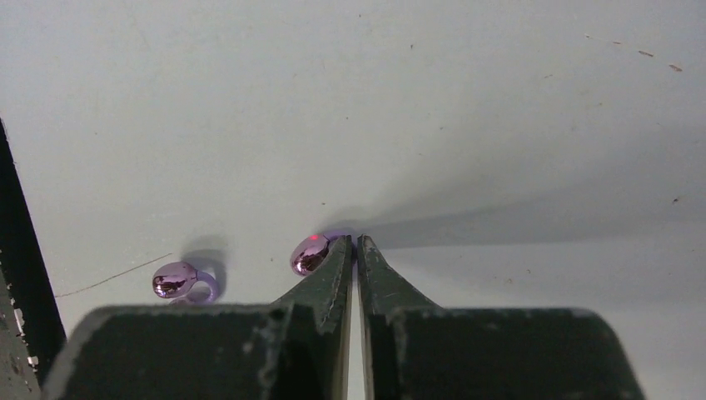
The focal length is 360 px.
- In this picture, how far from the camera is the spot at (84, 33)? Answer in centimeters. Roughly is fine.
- 15 cm
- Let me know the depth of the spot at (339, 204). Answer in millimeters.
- 150 mm
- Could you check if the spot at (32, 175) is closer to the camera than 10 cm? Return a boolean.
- false
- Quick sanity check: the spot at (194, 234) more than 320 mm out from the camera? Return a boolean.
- false
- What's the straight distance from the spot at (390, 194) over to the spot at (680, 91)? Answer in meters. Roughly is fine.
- 0.11 m
